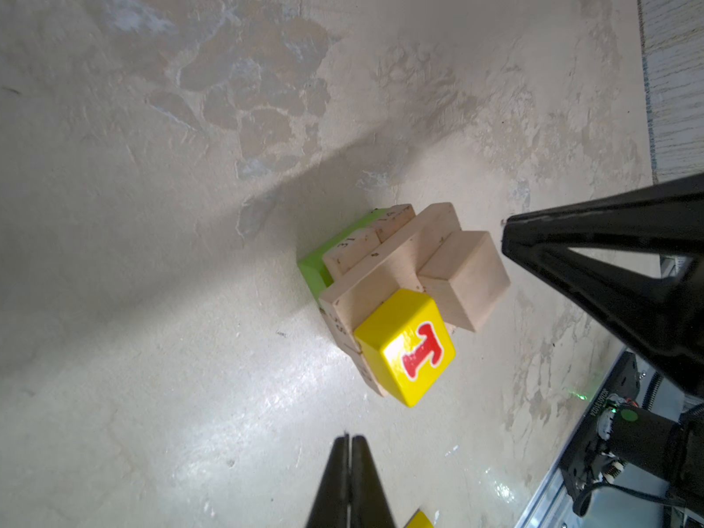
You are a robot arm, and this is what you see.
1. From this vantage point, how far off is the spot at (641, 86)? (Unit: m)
0.381 metres
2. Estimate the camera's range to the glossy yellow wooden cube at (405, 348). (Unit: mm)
109 millimetres
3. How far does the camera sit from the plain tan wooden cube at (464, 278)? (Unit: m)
0.121 metres
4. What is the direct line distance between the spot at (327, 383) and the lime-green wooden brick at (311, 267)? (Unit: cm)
7.4 centimetres
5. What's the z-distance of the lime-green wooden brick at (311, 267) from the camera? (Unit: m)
0.149 metres
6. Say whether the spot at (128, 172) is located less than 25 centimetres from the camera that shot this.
yep
